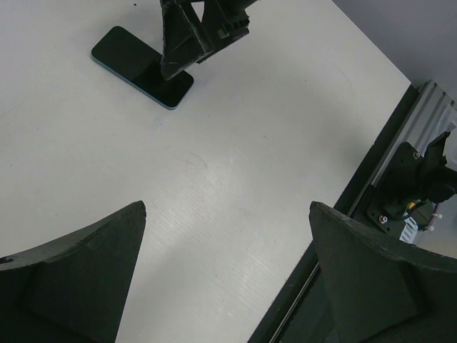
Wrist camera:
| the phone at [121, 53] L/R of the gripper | Left. |
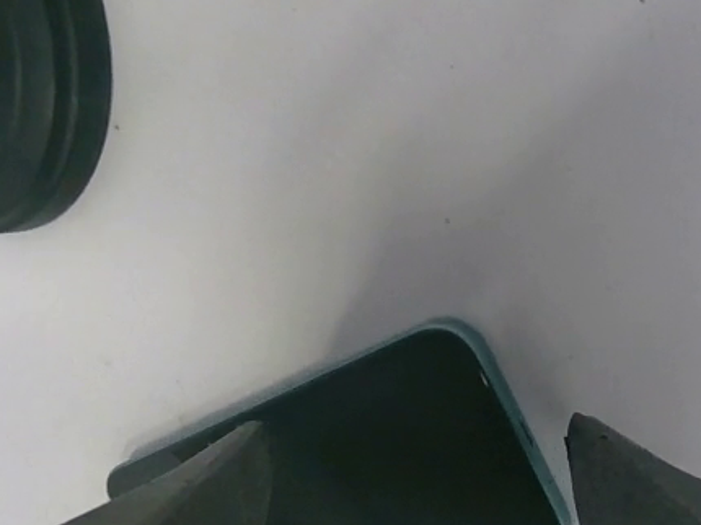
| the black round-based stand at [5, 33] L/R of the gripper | Left. |
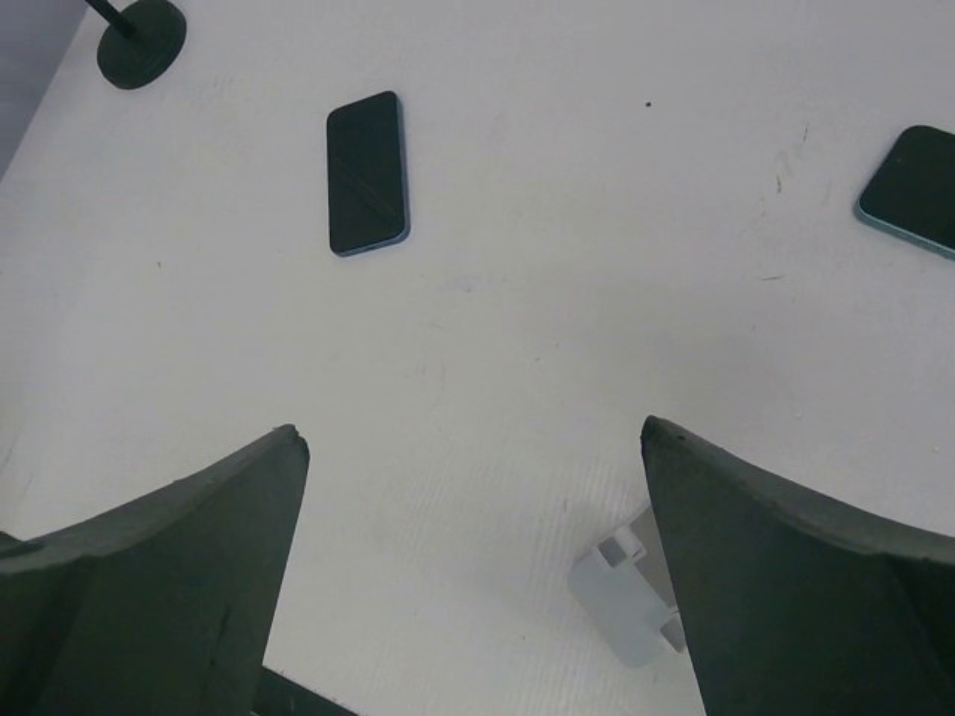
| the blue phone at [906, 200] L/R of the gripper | Right. |
